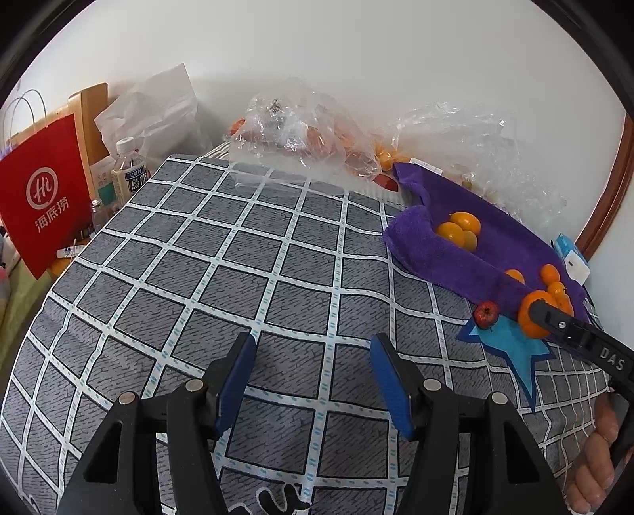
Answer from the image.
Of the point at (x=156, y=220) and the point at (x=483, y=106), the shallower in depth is the point at (x=156, y=220).
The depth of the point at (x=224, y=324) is 5 inches.
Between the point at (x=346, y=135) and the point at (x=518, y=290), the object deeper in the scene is the point at (x=346, y=135).
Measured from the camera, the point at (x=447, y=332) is 6 inches away.
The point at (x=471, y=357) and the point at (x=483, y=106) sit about 19 inches from each other.
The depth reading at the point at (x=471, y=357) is 6 inches.
